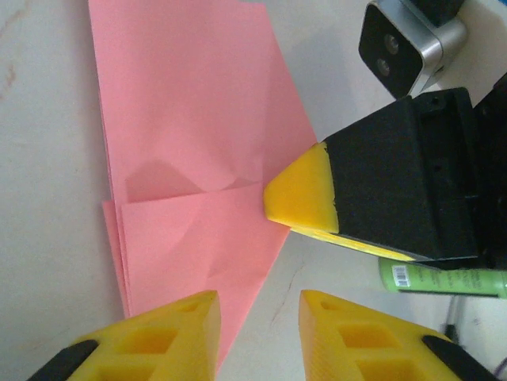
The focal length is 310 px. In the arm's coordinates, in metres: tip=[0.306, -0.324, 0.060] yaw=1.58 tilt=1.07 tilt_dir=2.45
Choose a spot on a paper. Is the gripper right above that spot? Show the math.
Paper: pixel (204, 119)
Spot straight below the gripper: (172, 301)
Error right in the picture ≈ 0.010 m
Error up in the picture ≈ 0.081 m
Picture right, in the arm's axes = (cos(yaw), sin(yaw)) = (cos(1.58), sin(1.58)) = (-0.009, 1.000)
Picture up, in the arm's axes = (-sin(yaw), cos(yaw)) = (-1.000, -0.009)
Move = error right × picture right + error up × picture up = 0.010 × (-0.009, 1.000) + 0.081 × (-1.000, -0.009) = (-0.081, 0.009) m
Goal = tip + move = (0.306, -0.324) + (-0.081, 0.009) = (0.225, -0.315) m
Distance to move = √((-0.081)² + 0.009²) = 0.081 m
Lined up (within 0.02 m)? 0.081 ≥ 0.02, so no
